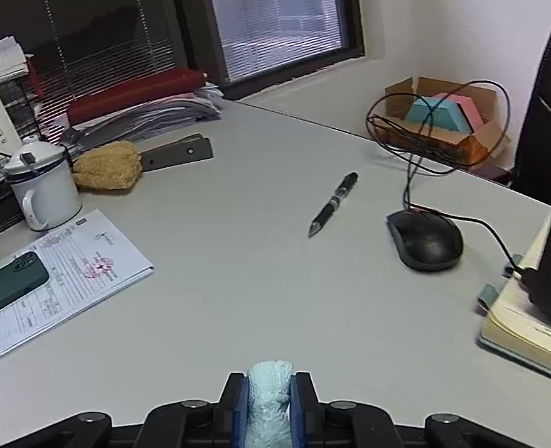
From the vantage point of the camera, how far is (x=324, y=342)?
0.36 metres

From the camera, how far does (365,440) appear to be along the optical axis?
0.08m

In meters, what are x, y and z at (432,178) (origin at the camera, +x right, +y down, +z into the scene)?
(0.198, -0.061, 0.572)

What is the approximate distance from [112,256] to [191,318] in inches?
6.49

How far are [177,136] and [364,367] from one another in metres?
0.65

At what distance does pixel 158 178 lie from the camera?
2.309 ft

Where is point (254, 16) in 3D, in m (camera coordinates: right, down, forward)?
(-0.066, -0.688, 1.452)

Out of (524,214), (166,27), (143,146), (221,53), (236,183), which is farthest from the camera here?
(221,53)

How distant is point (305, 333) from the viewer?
0.38 metres

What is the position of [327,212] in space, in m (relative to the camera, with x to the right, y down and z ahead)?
(0.058, -0.013, 0.523)

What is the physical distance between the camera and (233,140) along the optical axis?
0.79 metres

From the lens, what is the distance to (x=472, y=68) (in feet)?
5.34

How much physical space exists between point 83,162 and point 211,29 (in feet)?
2.64

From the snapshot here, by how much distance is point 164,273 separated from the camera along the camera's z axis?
0.48 metres

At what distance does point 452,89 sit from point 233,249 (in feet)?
5.09

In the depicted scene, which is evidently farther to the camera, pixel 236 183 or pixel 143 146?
pixel 143 146

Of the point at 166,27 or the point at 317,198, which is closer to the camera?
the point at 317,198

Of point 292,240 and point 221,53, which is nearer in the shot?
point 292,240

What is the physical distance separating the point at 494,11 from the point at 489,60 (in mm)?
195

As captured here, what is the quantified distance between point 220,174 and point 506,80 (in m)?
1.35

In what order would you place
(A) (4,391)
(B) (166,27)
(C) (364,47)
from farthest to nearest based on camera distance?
(C) (364,47)
(B) (166,27)
(A) (4,391)

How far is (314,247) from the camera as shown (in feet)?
1.57

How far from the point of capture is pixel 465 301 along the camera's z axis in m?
0.38
